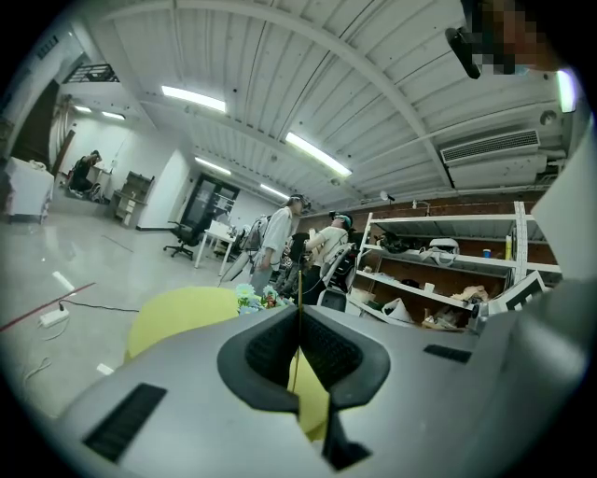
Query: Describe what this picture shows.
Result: A fisheye view past a gripper's dark jaws shows a large workshop-like room with people, tables, office chairs, cluttered white shelves and a ribbed white ceiling.
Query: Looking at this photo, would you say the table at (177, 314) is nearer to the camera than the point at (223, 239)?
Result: yes
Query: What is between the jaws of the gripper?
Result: A thin, brownish stick-like object
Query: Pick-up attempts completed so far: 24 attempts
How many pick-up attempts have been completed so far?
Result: So far, 24 attempts have been completed.
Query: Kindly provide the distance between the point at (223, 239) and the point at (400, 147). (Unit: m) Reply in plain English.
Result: Close to 3.47m.
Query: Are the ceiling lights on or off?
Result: They are on
